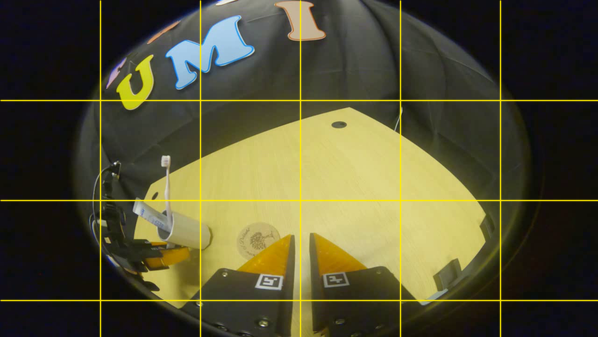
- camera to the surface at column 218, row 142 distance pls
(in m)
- About 0.537 meters.
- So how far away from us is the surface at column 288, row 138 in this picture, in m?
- About 0.462 meters.
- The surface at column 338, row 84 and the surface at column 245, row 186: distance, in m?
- About 0.480 meters.
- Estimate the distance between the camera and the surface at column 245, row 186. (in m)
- About 0.351 meters.
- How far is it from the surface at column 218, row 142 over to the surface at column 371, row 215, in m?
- About 0.579 meters.
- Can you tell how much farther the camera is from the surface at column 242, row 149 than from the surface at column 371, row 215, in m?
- About 0.261 meters.
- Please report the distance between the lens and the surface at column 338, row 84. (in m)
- About 0.413 meters.
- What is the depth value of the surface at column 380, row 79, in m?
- About 0.379 meters.
